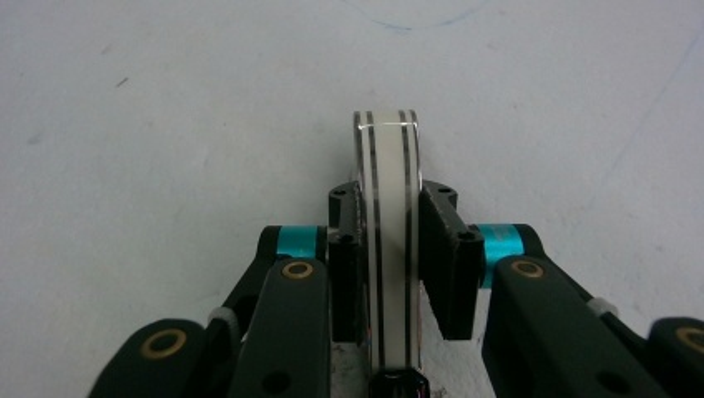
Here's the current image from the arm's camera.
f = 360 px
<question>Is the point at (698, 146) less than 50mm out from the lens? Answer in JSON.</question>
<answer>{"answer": false}</answer>
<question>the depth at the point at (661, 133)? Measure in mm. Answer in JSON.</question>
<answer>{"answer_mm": 123}</answer>
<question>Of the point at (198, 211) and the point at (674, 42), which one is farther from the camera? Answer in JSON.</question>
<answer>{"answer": "point at (674, 42)"}</answer>
